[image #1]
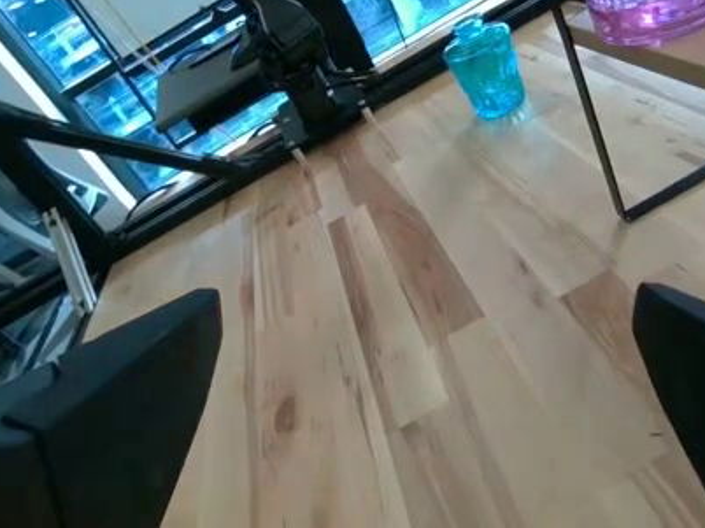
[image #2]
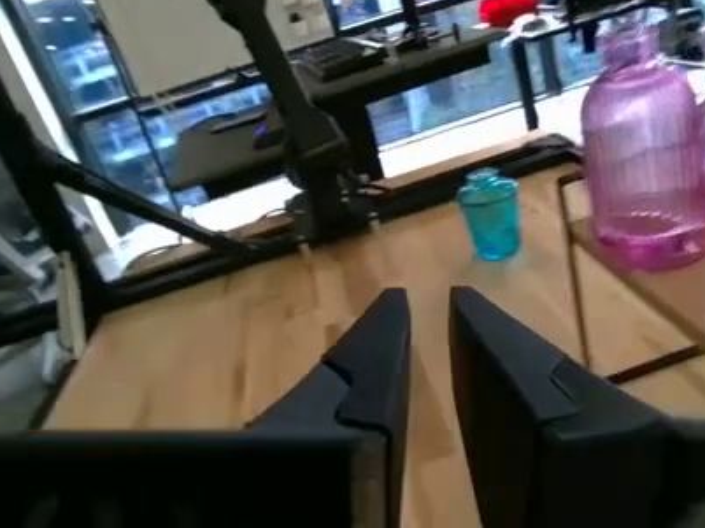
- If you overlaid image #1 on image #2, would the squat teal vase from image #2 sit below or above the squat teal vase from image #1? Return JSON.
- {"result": "below"}
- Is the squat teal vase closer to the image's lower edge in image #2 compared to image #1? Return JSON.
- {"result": "yes"}
